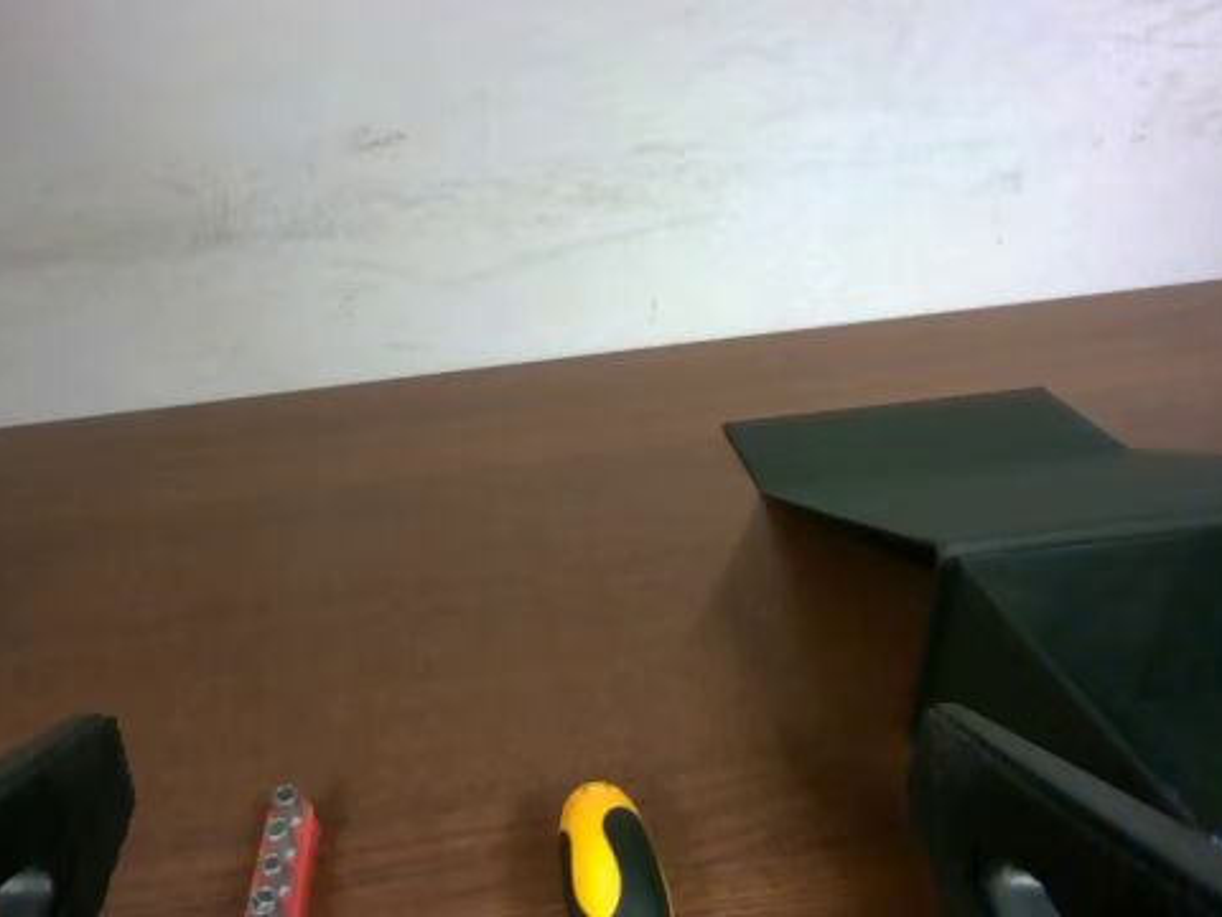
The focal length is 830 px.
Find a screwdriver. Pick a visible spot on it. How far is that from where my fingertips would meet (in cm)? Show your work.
Where the fingertips would meet: at (516, 753), depth ≈ 9.5 cm
Screwdriver: at (619, 841), depth ≈ 24.3 cm
Ahead = object depth - fingertip depth = 24.3 - 9.5 = 14.8 cm
Right of the fingertips ≈ 2.9 cm
Down from the fingertips ≈ 7.8 cm
Distance = √(ahead² + right² + down²) = √(14.8² + 2.9² + 7.8²) = 17.0 cm
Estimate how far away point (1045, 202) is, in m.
0.616
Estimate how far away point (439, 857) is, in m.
0.278
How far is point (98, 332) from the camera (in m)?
0.604
